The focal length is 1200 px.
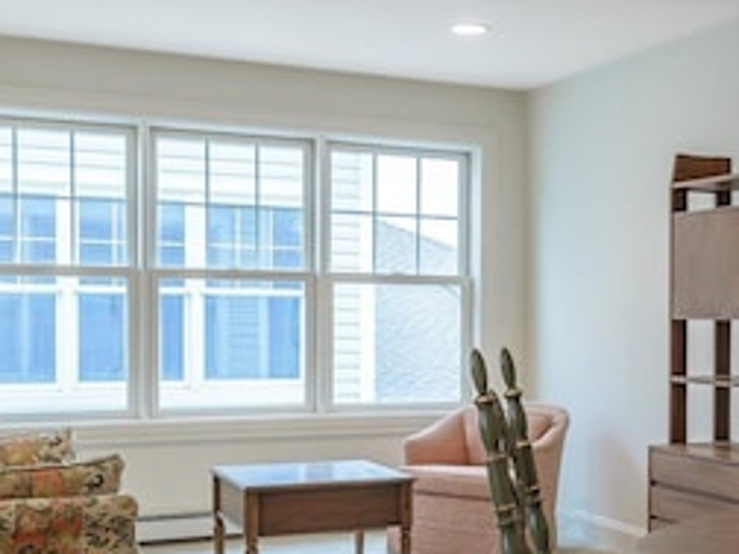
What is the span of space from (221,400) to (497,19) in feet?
8.57

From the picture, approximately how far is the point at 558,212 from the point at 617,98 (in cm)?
84

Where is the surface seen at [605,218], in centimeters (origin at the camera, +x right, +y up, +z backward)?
(125, 31, -626)

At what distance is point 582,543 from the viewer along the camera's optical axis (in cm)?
617

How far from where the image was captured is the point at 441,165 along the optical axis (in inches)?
283

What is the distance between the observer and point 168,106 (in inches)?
257

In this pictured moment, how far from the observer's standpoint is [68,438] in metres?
5.10

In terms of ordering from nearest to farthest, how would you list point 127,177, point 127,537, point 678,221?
point 127,537 < point 678,221 < point 127,177

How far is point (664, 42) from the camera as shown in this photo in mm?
5755

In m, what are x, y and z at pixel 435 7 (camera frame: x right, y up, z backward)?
(0.30, 1.17, -5.29)

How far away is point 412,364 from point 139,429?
1590mm

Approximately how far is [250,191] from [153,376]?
113 cm

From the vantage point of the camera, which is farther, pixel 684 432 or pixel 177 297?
pixel 177 297

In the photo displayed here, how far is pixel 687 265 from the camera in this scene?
5.15 m

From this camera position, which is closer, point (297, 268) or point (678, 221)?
point (678, 221)

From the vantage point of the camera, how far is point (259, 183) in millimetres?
6815

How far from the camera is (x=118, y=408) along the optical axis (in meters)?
6.51

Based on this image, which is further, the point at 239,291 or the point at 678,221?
the point at 239,291

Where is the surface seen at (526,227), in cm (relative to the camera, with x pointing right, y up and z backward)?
(94, 30, -713)

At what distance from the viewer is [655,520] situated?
5.08m

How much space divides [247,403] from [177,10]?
2216 millimetres

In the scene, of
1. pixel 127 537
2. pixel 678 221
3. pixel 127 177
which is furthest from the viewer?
pixel 127 177

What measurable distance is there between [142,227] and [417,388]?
1.78 metres
